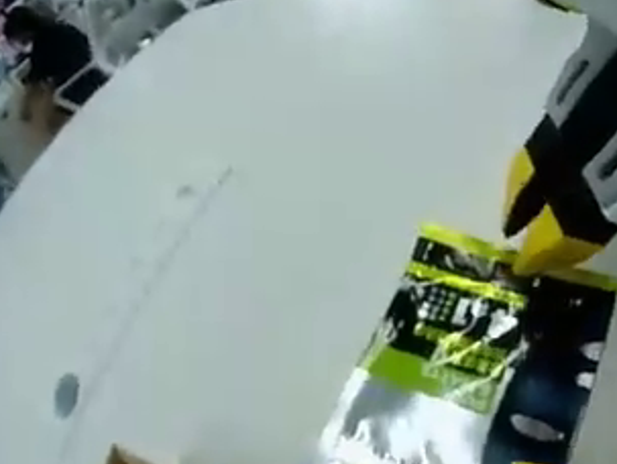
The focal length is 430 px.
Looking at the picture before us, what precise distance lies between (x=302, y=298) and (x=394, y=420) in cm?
9.8

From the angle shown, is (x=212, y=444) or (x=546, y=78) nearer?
(x=212, y=444)

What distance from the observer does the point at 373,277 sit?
253 millimetres

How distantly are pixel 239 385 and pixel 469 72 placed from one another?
1.027 ft

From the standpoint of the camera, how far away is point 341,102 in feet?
1.264

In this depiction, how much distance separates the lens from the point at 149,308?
1.058ft

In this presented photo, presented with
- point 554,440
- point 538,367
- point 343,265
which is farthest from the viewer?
point 343,265

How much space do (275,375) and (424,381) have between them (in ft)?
0.287

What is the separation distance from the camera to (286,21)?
59.1 cm

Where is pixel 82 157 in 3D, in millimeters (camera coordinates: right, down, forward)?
(-359, -119, 598)

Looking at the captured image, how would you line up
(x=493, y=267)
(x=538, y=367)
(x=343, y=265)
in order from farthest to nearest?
(x=343, y=265), (x=493, y=267), (x=538, y=367)

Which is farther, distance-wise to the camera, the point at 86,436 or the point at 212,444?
the point at 86,436

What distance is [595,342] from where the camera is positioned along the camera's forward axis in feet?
0.568

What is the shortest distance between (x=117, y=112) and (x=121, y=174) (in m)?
0.219

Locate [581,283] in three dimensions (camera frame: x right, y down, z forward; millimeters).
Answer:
(144, 26, 195)

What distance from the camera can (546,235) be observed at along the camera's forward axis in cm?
16.4

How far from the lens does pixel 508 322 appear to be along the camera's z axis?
20.1 centimetres

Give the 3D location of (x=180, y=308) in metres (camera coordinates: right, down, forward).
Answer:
(-0.097, 0.052, 0.307)

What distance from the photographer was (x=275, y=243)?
304 millimetres

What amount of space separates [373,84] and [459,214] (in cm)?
18.6

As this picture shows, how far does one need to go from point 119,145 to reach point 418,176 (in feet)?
1.437

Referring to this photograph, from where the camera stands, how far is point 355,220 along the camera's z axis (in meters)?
0.287

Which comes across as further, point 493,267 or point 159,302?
point 159,302
